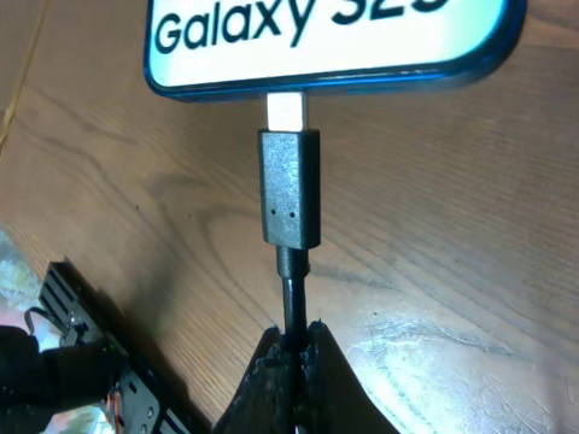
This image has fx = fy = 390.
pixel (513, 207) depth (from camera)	0.240 m
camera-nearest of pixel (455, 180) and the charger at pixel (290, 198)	the charger at pixel (290, 198)
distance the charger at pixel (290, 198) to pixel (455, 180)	0.208 m
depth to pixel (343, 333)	0.296 m
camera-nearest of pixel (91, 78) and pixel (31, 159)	pixel (91, 78)
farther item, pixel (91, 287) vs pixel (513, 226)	pixel (91, 287)
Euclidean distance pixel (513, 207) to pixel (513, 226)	0.011 m
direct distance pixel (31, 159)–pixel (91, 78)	0.203 m
